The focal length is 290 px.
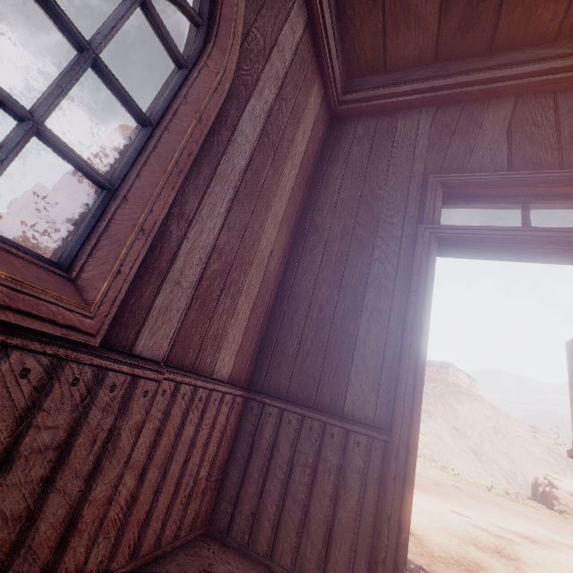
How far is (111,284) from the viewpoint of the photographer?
100 centimetres

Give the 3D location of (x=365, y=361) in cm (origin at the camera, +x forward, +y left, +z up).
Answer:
(193, -54, -50)

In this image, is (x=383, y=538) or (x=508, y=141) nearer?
(x=383, y=538)

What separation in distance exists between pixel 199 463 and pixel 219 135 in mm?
1835

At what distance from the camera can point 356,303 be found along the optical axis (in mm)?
2131

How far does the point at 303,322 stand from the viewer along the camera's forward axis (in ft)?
7.23

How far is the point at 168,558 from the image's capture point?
4.71 feet

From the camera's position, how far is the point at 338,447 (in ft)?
5.69

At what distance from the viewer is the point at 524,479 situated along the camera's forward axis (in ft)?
80.1

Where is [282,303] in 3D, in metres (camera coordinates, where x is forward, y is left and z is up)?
(2.34, 0.03, -0.14)

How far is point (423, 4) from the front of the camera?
2539 millimetres

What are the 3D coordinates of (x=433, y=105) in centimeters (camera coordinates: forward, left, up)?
(272, -140, 172)

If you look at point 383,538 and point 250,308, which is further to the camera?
point 250,308

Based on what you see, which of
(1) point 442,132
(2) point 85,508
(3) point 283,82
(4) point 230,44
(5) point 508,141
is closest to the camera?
(2) point 85,508

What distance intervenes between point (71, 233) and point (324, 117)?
2.76 m

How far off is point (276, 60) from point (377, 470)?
8.87ft

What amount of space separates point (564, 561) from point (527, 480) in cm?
2492

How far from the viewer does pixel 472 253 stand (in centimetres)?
210

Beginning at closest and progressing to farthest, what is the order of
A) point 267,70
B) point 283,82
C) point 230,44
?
point 230,44, point 267,70, point 283,82

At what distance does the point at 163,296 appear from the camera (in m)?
1.32

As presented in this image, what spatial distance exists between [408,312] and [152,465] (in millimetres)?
1670

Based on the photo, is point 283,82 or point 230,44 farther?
point 283,82

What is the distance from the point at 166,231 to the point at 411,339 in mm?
1546
